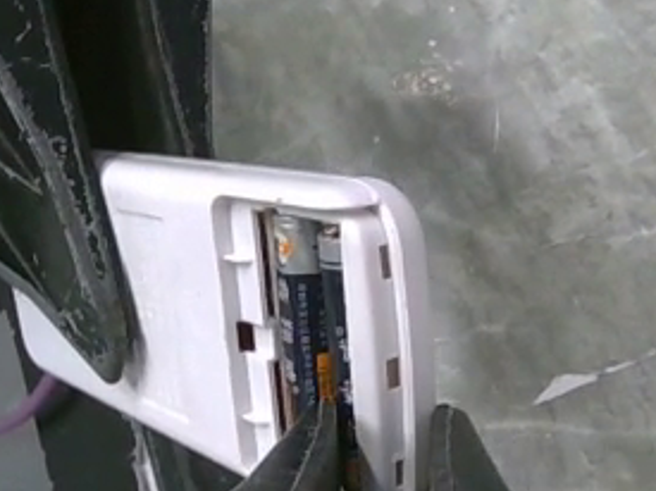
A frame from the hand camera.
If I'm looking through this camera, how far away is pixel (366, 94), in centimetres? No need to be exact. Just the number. 39
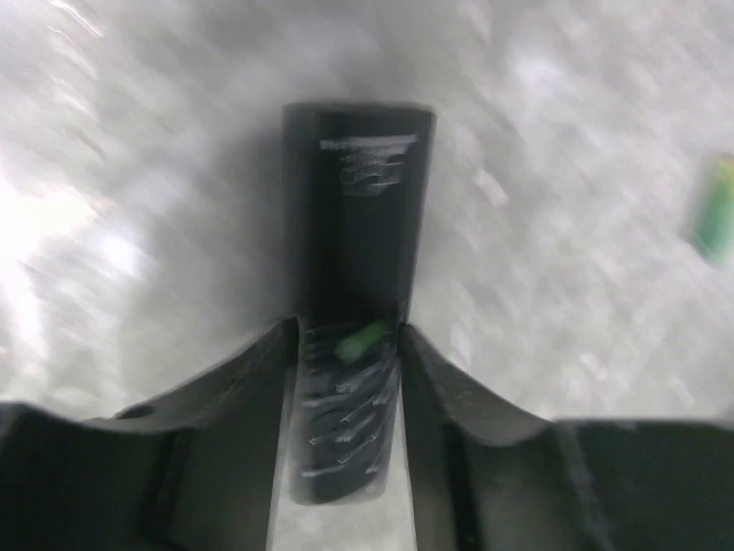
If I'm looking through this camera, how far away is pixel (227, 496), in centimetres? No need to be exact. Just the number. 7
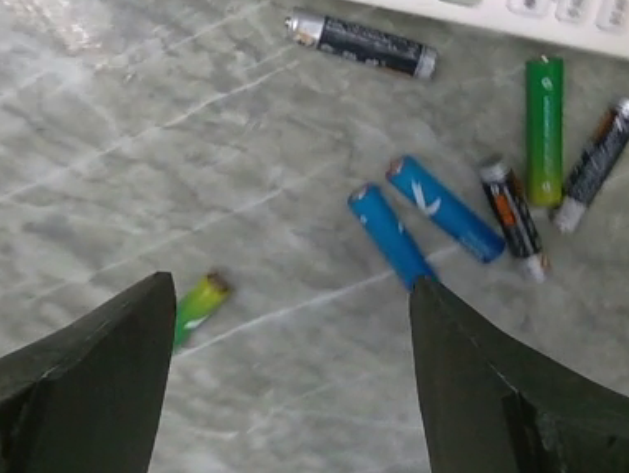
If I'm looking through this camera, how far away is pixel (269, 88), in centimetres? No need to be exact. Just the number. 19
